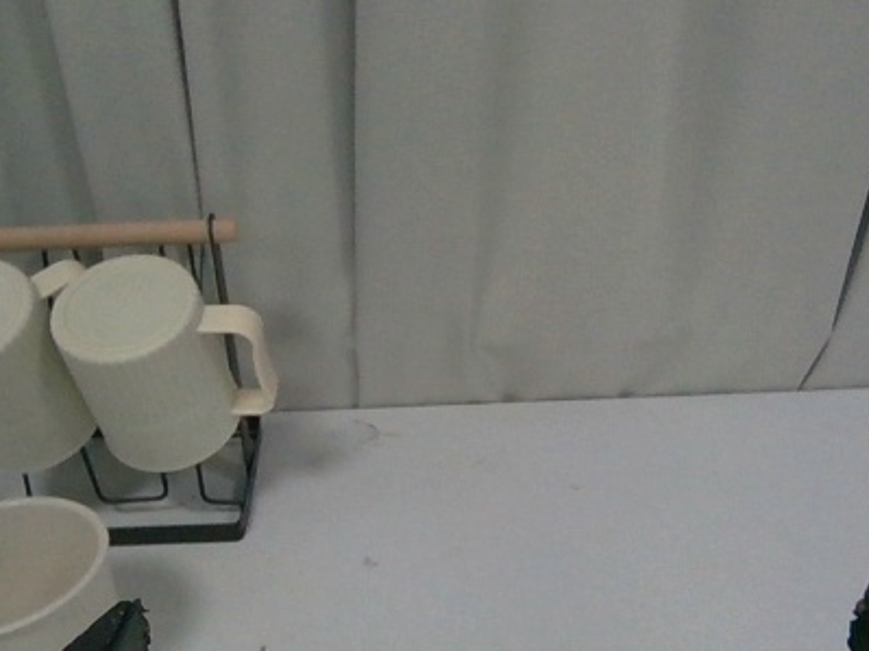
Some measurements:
Is the cup at (136, 334) small enough across to fit a 8 cm opening? -> No.
what is distance of the cup at (136, 334) to the camera -> Maybe 42.6 cm.
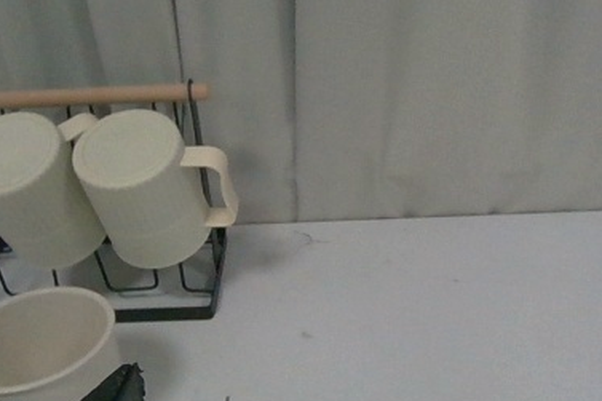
what is distance of the cup at (136, 170) to the camera -> Maybe 42.5 cm.
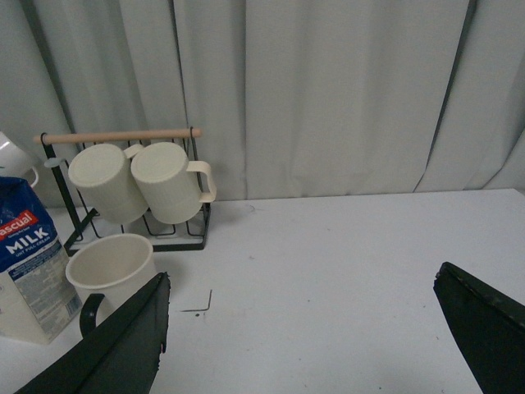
what is distance of the cup at (162, 171) to the camera -> Maybe 42.5 cm.
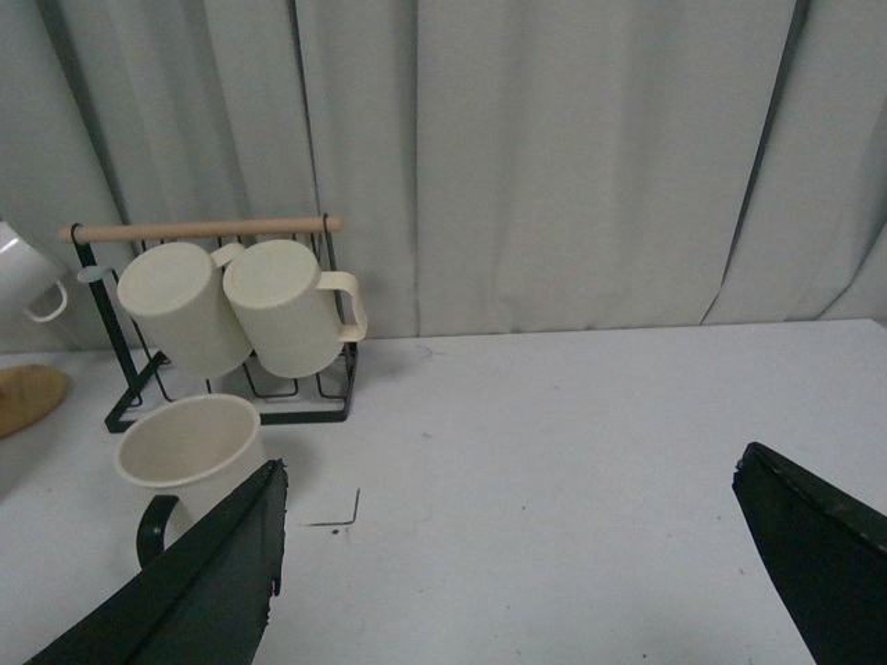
what is distance of the cup at (279, 290) to the camera -> Maybe 42.5 cm.
